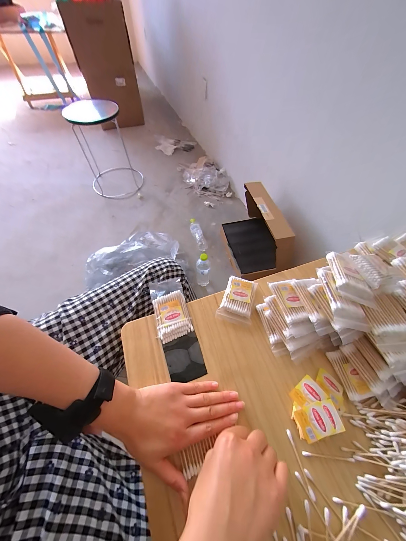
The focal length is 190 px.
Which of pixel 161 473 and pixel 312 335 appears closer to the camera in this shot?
pixel 161 473

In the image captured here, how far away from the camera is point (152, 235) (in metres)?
1.03

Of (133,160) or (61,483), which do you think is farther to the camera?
(133,160)

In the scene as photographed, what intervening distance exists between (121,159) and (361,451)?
6.206 ft

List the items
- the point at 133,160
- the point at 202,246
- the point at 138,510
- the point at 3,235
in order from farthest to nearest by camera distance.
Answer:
the point at 133,160 > the point at 3,235 > the point at 202,246 > the point at 138,510

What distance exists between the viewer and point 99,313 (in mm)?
380

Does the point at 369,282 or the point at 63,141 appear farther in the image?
the point at 63,141

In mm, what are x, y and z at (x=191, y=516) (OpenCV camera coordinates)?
(-10, 224, 175)

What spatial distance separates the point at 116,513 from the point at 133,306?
0.29m

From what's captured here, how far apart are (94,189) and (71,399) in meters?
1.48

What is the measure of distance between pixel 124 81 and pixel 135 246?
1.65 meters

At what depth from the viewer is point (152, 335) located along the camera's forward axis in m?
0.35

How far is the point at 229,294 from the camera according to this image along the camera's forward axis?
0.38 metres

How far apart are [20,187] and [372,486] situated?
7.019 feet

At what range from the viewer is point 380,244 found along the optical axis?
1.127ft

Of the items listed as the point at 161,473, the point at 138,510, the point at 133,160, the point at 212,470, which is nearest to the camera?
the point at 212,470

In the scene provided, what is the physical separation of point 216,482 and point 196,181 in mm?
1456

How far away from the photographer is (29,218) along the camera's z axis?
1.29 m

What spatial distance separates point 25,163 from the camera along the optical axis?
1.56 m

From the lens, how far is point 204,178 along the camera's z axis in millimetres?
1354

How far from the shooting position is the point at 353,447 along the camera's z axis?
0.27 meters

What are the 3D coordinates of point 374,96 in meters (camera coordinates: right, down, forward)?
(0.565, -0.576, 0.633)

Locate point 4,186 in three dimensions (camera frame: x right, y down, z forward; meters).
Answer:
(-1.454, -0.619, 1.409)
